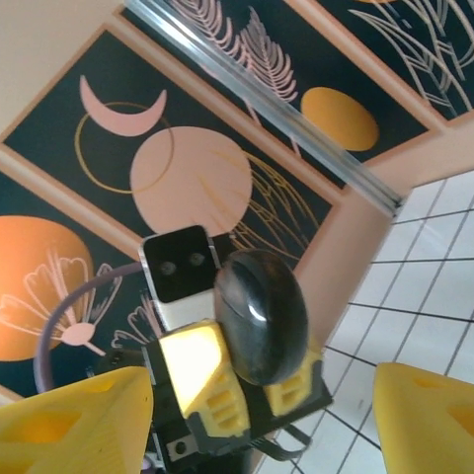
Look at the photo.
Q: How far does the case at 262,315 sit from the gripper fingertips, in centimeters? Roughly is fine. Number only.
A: 4
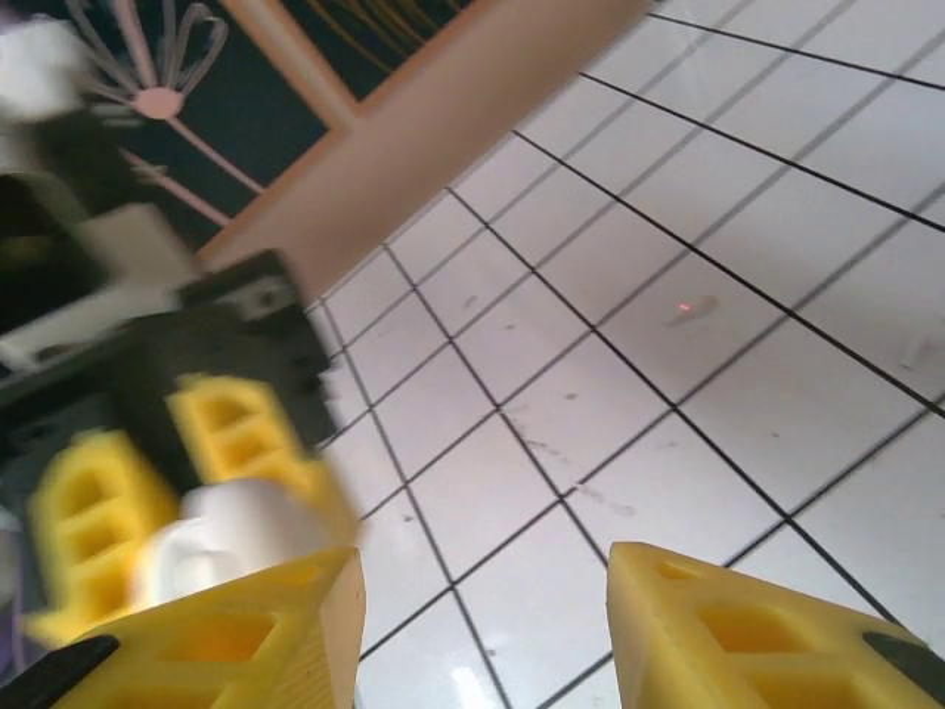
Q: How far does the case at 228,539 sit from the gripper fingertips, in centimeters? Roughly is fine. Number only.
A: 5
